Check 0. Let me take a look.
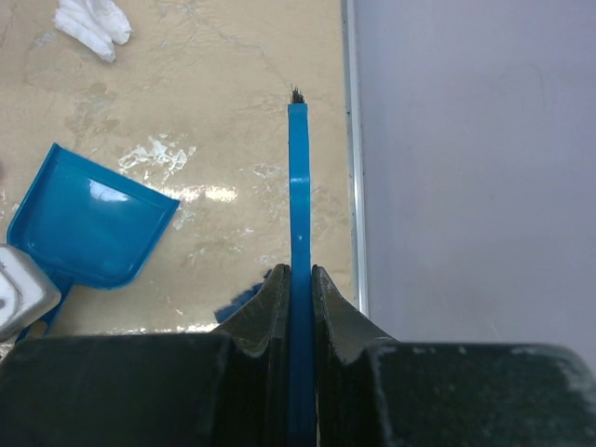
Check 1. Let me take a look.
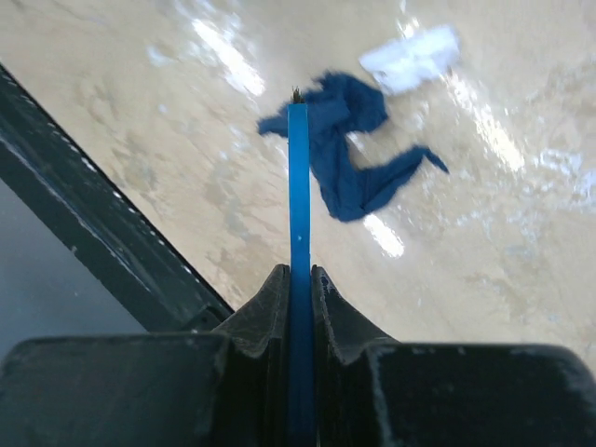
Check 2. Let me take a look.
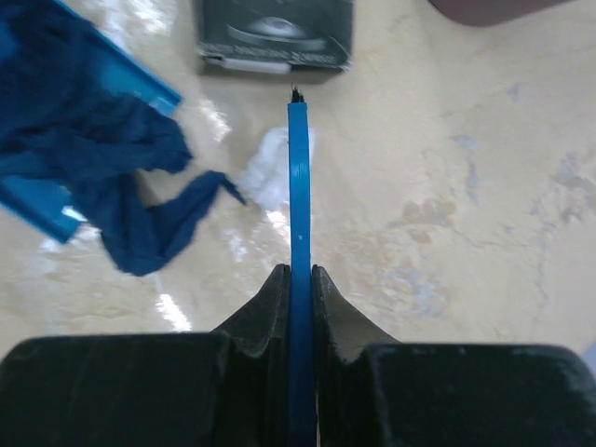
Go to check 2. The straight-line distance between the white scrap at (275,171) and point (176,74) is 3.8 in.
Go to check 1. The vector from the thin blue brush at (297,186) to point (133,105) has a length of 12.1 in.
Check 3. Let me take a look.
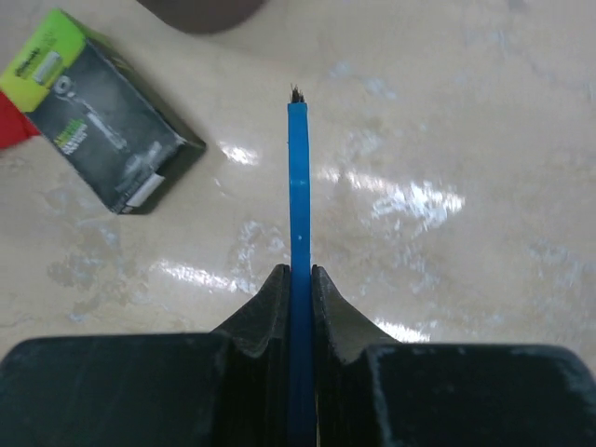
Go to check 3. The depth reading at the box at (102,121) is 13.2 in.
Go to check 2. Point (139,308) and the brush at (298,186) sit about 7.9 in from each other.
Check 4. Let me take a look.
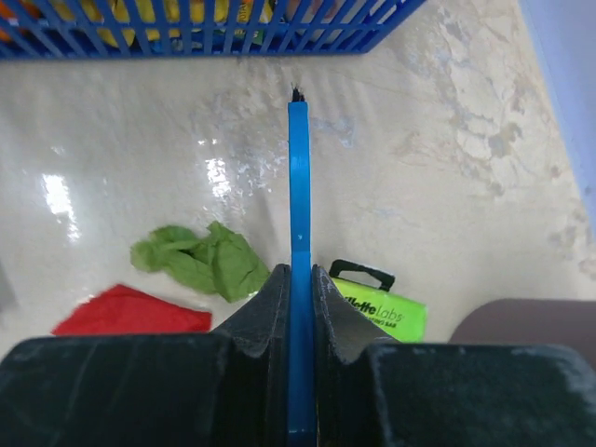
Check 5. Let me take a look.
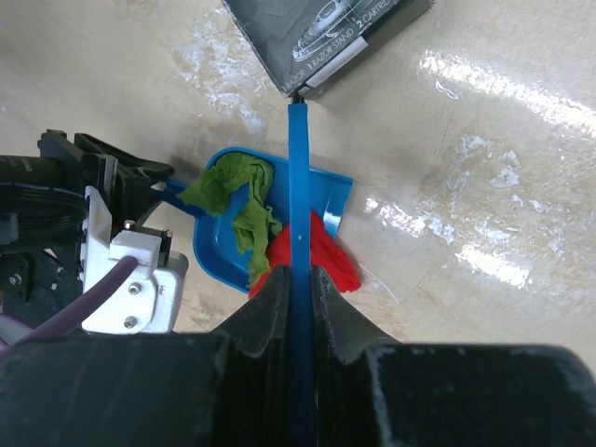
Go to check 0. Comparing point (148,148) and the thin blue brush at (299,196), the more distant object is point (148,148).
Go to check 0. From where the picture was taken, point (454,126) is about 14.2 in away.
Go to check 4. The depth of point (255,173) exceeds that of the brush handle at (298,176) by 6.9 in.
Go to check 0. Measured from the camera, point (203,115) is 16.0 in away.
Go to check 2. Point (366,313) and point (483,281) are 5.4 in apart.
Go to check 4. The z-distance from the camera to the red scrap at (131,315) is 10.6 in.
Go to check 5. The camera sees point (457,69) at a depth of 9.1 in.
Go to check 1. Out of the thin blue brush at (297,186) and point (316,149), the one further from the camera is point (316,149).
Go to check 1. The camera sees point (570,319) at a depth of 12.8 in.
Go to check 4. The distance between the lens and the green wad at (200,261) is 10.9 in.
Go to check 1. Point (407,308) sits 14.3 in from the camera.
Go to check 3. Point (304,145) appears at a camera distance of 5.4 in.
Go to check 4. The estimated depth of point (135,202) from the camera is 11.0 in.
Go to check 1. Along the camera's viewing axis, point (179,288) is 16.7 in out.
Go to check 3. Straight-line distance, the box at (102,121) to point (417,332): 14.0 in.
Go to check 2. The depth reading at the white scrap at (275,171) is 11.4 in.
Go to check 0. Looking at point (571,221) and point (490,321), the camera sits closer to point (571,221).
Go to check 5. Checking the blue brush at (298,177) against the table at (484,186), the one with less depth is the blue brush.
